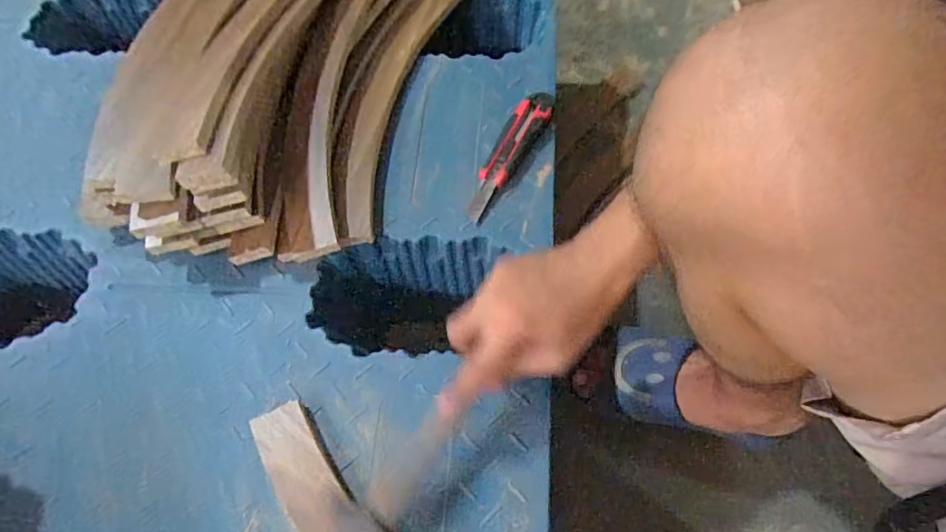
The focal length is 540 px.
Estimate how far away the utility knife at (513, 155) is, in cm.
61.2
